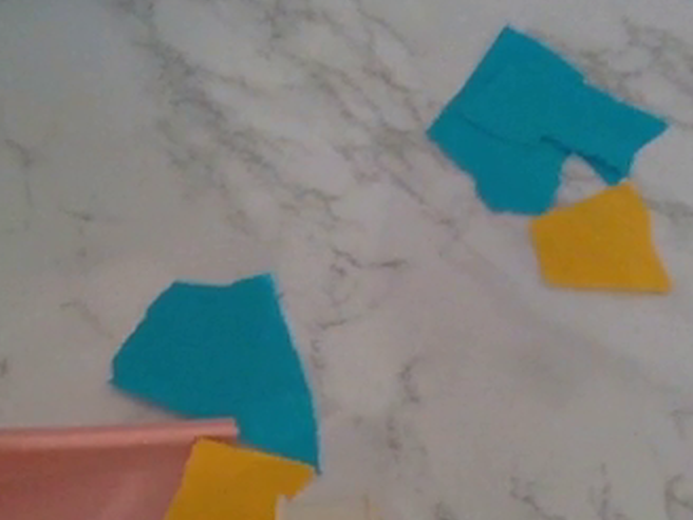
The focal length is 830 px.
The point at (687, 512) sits 28.4 cm from the camera.
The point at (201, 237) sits 33.0 cm from the camera.
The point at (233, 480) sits 27.7 cm from the camera.
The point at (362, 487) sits 28.3 cm from the camera.
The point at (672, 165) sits 36.2 cm from the camera.
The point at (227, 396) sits 29.6 cm from the camera.
